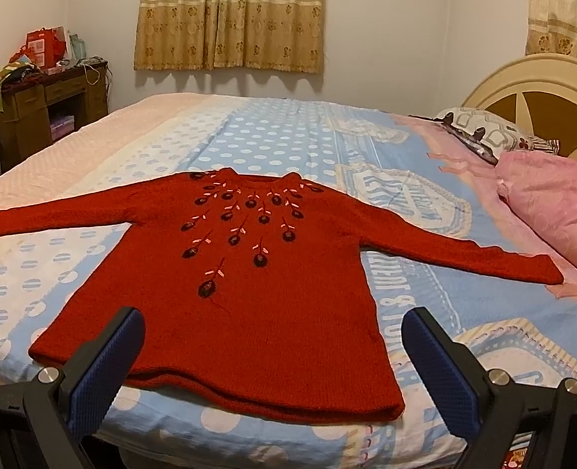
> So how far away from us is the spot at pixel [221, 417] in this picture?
Roughly 21.5cm
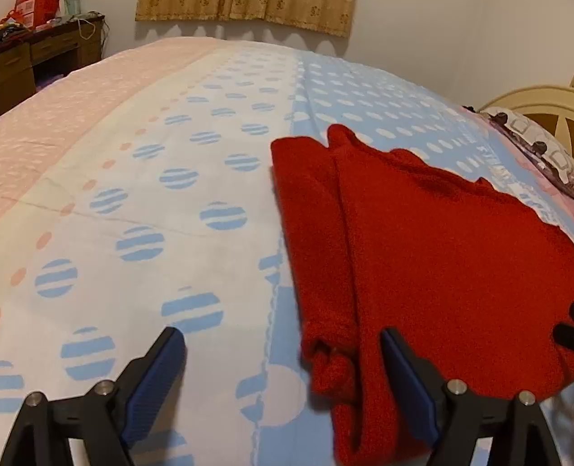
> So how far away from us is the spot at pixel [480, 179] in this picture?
Roughly 31.4cm
